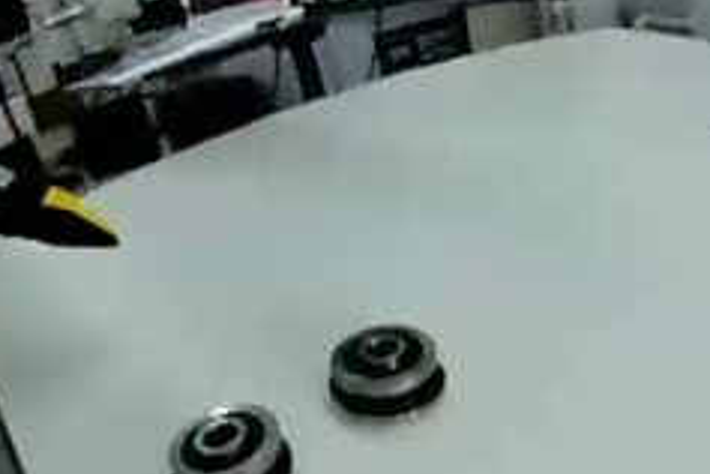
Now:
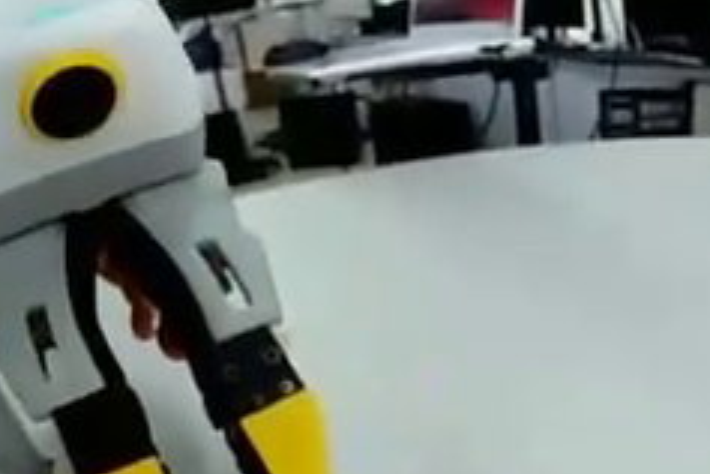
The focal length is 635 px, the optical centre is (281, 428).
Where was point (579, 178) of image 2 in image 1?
[369, 112]
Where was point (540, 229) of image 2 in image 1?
[335, 160]
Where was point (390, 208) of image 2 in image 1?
[203, 173]
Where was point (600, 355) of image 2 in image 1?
[400, 233]
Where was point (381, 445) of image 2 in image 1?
[251, 330]
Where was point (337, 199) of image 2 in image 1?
[151, 180]
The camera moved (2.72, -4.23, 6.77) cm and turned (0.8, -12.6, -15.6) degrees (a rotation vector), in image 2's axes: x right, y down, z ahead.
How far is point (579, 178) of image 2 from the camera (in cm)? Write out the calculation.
Match in image 1: (369, 112)
Lens distortion: too large to triangulate
Estimated depth ~ 48.7 cm
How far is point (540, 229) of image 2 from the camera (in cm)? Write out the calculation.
Match in image 1: (335, 160)
Lens distortion: too large to triangulate
Estimated depth ~ 39.3 cm
